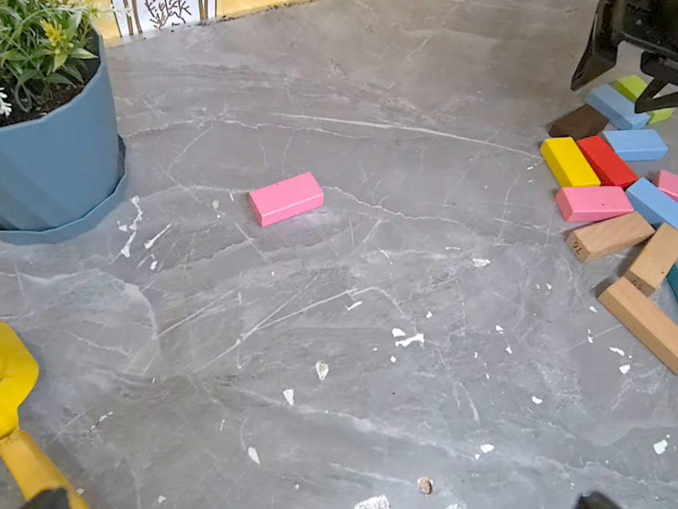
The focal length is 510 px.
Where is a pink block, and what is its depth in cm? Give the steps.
Pixel: (294, 196)
Endpoints: (253, 211), (320, 187)
Size in pixels = sqrt((320 - 253)^2 + (211 - 187)^2) = 71 px
Physical size: about 6.2 cm
Depth = focal length * physical size / size in pixels = 510 * 6.2 / 71 = 44.5 cm
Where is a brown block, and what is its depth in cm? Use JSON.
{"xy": [668, 342], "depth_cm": 38.4}
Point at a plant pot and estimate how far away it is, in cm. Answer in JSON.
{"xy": [41, 171], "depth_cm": 34.5}
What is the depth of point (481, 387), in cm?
36.7
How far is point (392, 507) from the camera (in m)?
0.32
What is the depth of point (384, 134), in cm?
51.6
